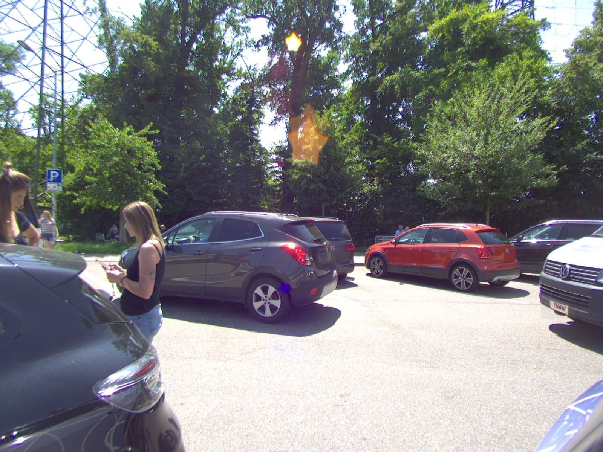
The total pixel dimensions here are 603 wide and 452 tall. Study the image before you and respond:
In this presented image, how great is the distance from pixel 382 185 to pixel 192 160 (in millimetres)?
13498

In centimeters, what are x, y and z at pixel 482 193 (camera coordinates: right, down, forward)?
(836, -148, 1787)

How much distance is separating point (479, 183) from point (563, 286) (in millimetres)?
13851

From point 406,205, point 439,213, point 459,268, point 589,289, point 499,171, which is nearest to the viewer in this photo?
point 589,289

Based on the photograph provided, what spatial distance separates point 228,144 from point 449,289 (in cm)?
2187

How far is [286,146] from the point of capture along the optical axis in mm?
30438

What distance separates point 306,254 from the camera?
18.3 feet

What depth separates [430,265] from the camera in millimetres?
9136

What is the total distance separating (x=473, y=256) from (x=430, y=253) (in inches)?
41.8

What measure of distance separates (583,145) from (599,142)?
293 centimetres

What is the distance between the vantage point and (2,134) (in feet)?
157

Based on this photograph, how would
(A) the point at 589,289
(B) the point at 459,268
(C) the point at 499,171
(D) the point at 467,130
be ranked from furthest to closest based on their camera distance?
(D) the point at 467,130 > (C) the point at 499,171 > (B) the point at 459,268 > (A) the point at 589,289

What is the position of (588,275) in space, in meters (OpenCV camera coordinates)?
(3.58, 0.59, 4.90)

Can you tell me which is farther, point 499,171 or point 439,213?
point 439,213

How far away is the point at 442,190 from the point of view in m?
19.9

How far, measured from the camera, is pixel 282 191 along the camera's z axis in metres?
27.6

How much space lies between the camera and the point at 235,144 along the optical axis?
1068 inches

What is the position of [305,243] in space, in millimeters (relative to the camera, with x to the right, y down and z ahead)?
(61, 254, 5617)

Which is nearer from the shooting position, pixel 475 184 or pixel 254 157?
pixel 475 184

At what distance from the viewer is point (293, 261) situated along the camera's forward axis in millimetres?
5477

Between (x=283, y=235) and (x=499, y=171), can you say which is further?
(x=499, y=171)

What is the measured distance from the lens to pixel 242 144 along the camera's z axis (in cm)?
2628

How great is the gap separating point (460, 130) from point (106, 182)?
16827 mm
